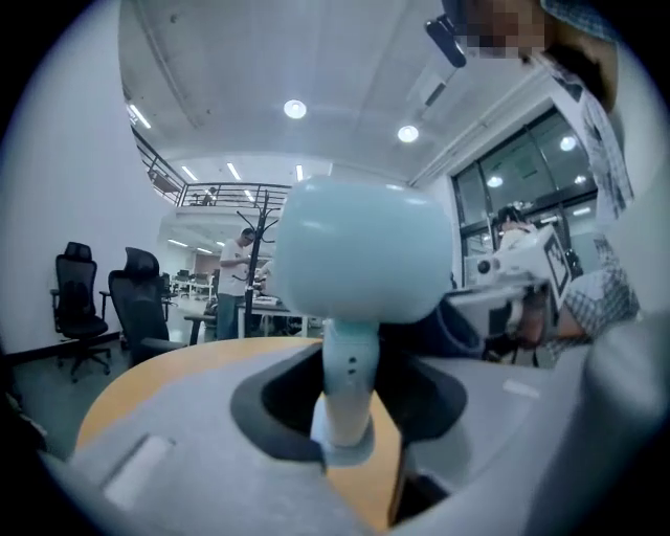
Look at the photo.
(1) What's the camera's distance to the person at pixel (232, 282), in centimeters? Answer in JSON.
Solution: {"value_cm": 165.7}
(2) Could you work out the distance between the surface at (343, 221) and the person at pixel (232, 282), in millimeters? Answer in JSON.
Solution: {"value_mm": 2044}
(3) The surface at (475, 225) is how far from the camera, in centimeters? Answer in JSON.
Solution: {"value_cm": 297.9}
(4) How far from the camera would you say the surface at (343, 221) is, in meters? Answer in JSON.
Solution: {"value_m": 0.063}
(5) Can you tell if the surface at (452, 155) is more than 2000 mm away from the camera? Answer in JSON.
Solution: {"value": true}
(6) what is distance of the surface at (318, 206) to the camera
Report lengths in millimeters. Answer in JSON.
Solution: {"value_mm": 64}
